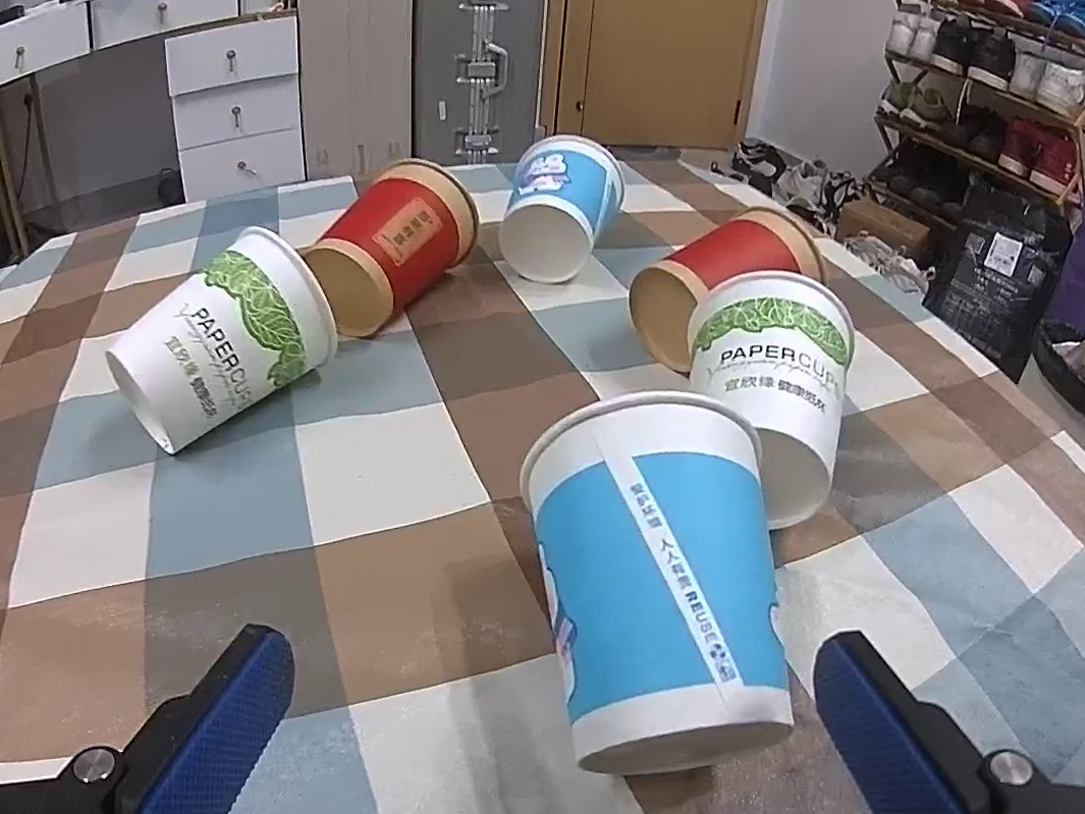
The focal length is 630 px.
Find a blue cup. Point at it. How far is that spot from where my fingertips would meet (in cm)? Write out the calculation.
Where the fingertips would meet: pixel (551, 614), depth: about 13.1 cm
Blue cup: pixel (645, 489), depth: about 14.9 cm
Forward = object depth - fingertip depth = 14.9 - 13.1 = 1.8 cm
Right of the fingertips: about 2.2 cm
Down from the fingertips: about -2.6 cm
Distance = sqrt(forward^2 + right^2 + down^2) = sqrt(1.8^2 + 2.2^2 + (-2.6)^2) = 3.9 cm
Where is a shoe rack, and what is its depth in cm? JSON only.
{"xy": [1029, 108], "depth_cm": 110.4}
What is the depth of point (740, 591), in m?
0.136
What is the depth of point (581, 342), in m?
0.317
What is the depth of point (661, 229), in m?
0.447
